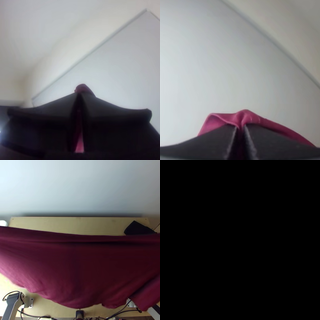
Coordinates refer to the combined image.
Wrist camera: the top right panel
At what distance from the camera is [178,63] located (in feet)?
2.540

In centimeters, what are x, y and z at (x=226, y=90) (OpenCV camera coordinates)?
(-7.3, 5.5, 86.2)

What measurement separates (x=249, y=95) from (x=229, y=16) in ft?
1.628

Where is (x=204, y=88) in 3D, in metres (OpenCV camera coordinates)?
(-0.187, 0.043, 0.813)

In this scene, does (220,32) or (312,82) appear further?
(312,82)

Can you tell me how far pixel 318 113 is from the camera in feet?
3.741

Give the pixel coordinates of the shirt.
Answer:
[246,117]

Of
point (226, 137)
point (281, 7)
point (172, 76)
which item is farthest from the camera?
point (281, 7)

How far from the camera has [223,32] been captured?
0.895m

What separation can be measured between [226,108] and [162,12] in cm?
66.2

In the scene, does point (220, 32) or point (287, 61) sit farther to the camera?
point (287, 61)

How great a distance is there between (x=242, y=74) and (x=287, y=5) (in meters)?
0.623

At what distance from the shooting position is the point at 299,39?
107.3 centimetres

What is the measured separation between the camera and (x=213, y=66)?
84.8cm

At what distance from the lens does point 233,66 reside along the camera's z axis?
2.946ft

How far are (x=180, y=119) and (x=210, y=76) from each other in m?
0.279

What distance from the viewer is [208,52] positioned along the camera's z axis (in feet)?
2.781

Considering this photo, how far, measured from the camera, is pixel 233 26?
92.7 cm
